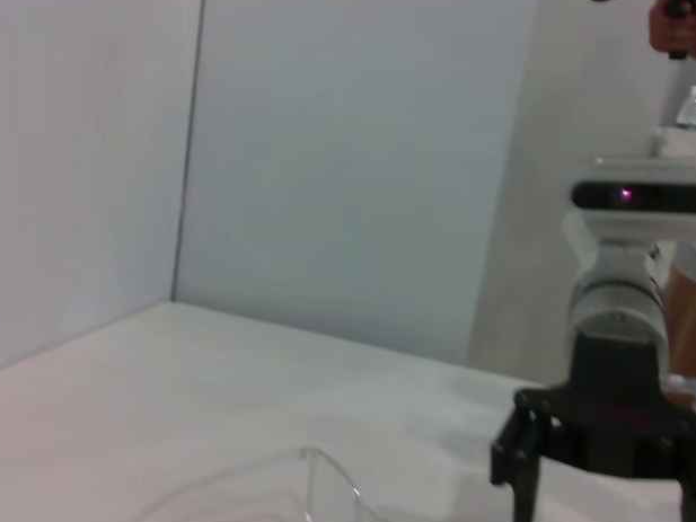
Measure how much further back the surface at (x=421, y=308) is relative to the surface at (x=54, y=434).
368mm.
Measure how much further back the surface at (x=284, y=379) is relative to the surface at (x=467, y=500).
171mm.
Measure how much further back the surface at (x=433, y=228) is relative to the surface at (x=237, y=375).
175mm.
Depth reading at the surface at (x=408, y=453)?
568mm.
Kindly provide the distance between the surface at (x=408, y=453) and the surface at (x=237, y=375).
193mm.
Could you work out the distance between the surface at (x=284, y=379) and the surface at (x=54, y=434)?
235mm.
